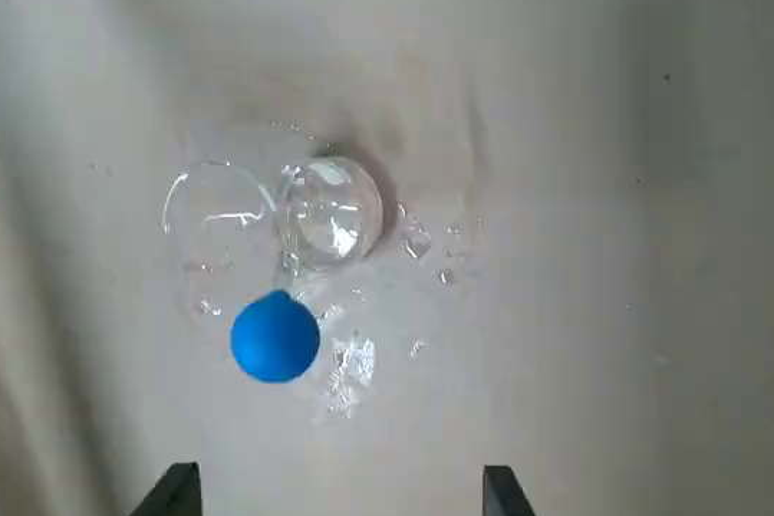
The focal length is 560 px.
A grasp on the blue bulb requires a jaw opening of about 1.3 inches.
